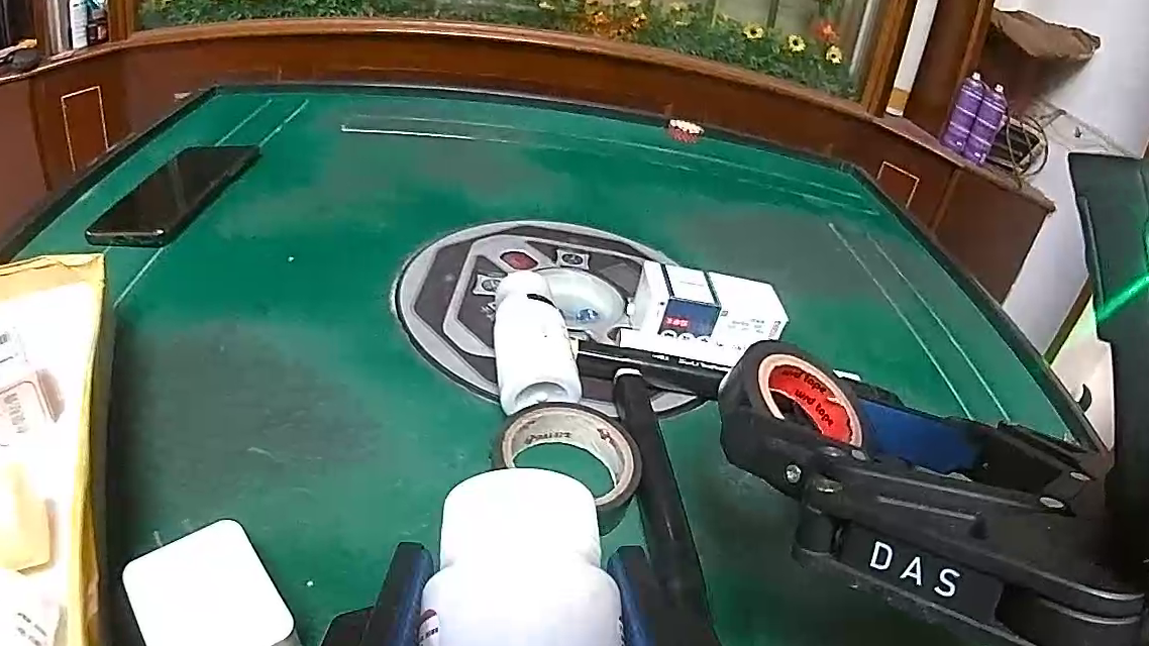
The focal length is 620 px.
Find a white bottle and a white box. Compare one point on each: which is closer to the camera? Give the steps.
White bottle: at (534, 352), depth ≈ 25.7 cm
White box: at (214, 621), depth ≈ 16.0 cm
Comparison: 16.0 < 25.7
Closer to the camera: white box
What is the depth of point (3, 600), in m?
0.13
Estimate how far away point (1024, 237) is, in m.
1.23
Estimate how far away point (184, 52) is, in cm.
109.2
